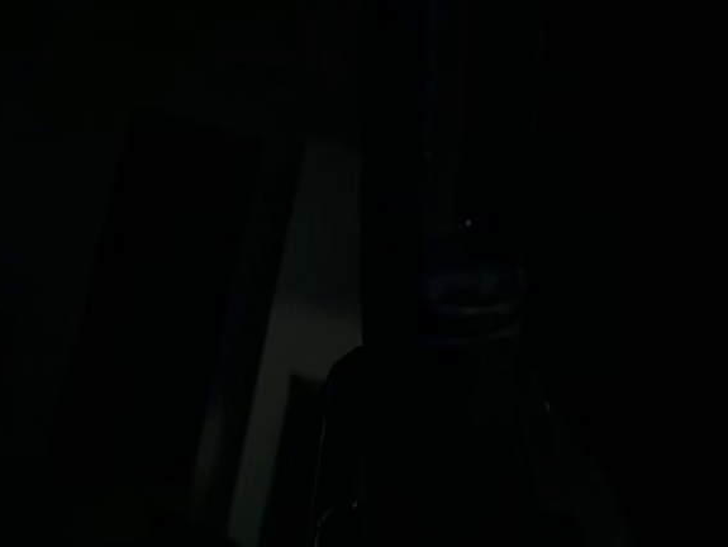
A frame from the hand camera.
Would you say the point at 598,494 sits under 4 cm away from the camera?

No.

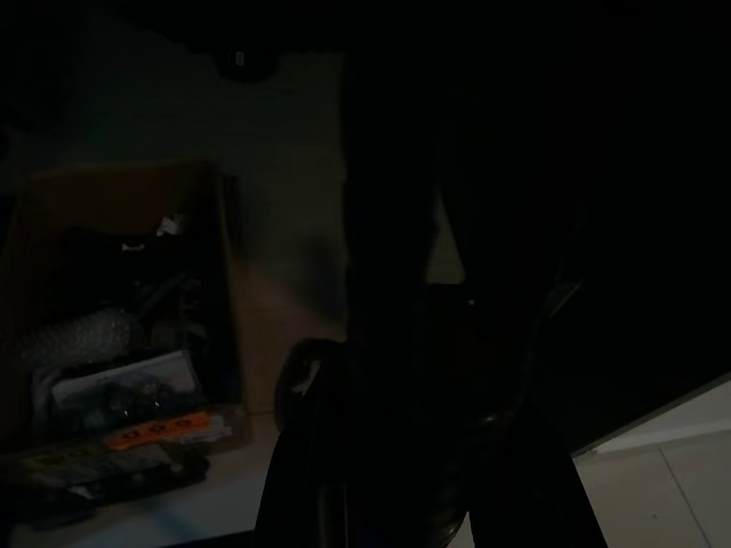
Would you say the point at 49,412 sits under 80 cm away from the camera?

Yes.

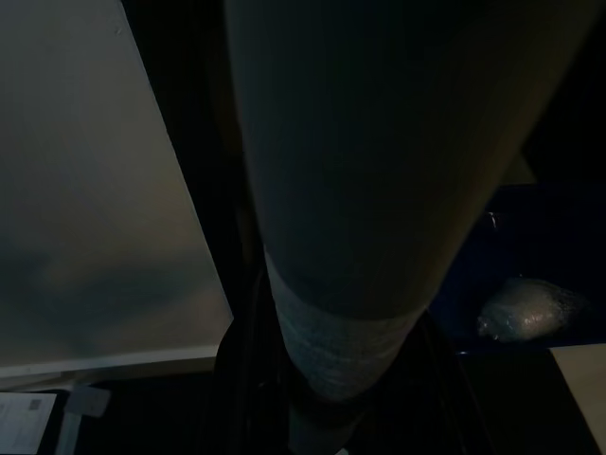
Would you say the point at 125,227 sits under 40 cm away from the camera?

Yes.

